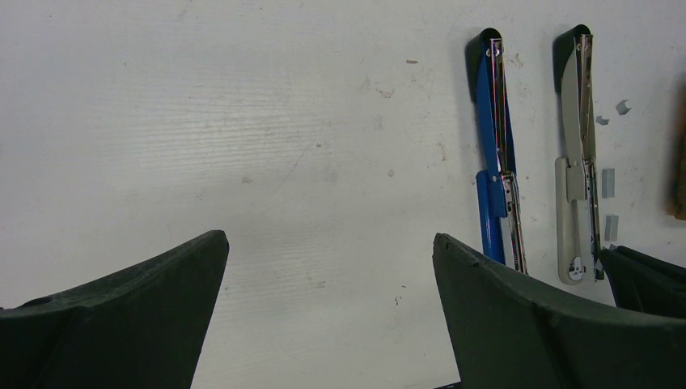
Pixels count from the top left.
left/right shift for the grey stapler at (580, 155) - right: 0.26 meters
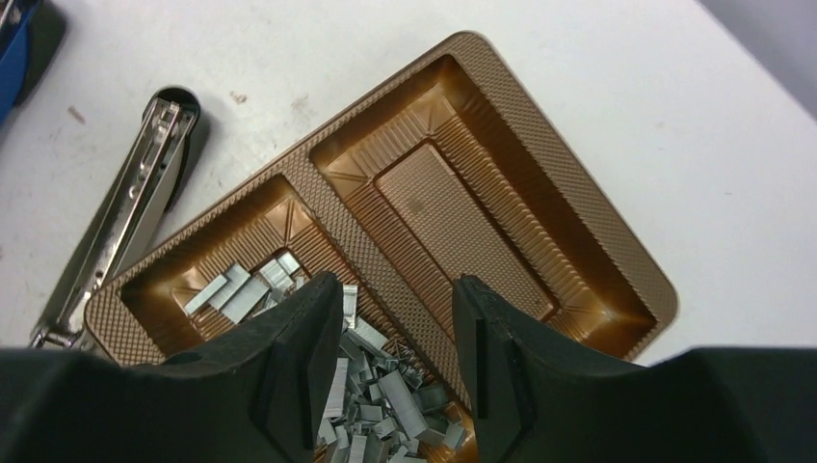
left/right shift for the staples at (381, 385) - left: 0.01 meters
